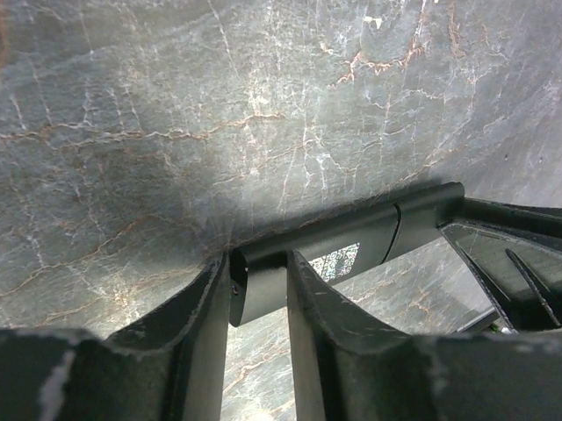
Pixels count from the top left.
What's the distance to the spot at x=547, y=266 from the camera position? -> 21 cm
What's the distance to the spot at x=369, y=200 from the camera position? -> 19 cm
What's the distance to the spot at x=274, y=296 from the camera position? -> 16 cm
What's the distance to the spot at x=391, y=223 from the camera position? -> 19 cm
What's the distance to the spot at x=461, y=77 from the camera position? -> 19 cm
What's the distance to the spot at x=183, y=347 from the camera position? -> 6 cm
